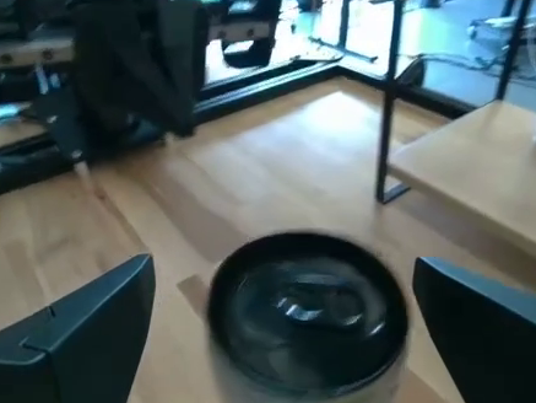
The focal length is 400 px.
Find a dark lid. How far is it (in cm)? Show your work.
Location: (307, 309)
Endpoints: (207, 314), (406, 314)
Span in pixels = 406 - 207 = 199 px
Actual span ~ 5.1 cm
Depth = focal length * actual span / span in pixels = 400 * 5.1 / 199 = 10.3 cm
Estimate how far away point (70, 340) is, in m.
0.064
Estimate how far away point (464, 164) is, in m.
0.350
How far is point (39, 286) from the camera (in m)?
0.315
